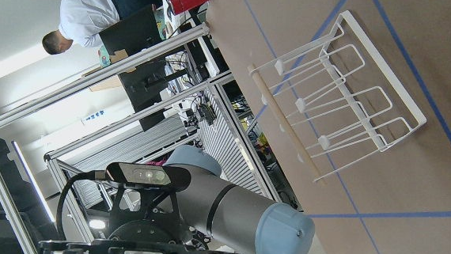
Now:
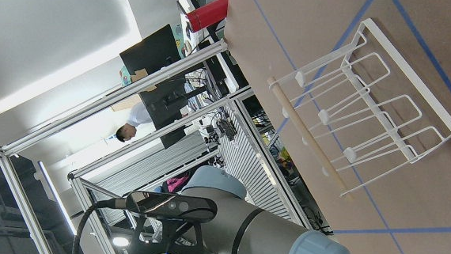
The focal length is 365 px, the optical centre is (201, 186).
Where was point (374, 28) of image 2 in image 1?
[352, 20]
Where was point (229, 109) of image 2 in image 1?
[209, 93]
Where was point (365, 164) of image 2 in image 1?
[339, 151]
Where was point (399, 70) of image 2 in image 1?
[374, 63]
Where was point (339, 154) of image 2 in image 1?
[313, 141]
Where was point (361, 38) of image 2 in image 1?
[339, 29]
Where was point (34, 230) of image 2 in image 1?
[10, 211]
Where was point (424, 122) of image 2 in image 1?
[394, 112]
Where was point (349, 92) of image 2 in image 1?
[326, 81]
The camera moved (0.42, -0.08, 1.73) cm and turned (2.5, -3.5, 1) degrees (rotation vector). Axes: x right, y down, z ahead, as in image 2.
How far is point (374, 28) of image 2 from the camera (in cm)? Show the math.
Same point in image 1: (352, 20)
Lens distortion: small
With the camera's turn undone = (352, 20) rotated by (-2.5, 3.5, -1) degrees = (373, 32)
Disparity in y = 32 - 28 = 4 px, too small to triangulate
Estimated depth ~ 58.3 cm
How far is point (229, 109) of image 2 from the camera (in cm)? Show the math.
Same point in image 1: (209, 93)
Lens distortion: small
With the camera's turn undone = (209, 93) rotated by (-2.5, 3.5, -1) degrees = (230, 109)
Disparity in x = 230 - 229 = 1 px, too small to triangulate
Estimated depth ~ 199.0 cm
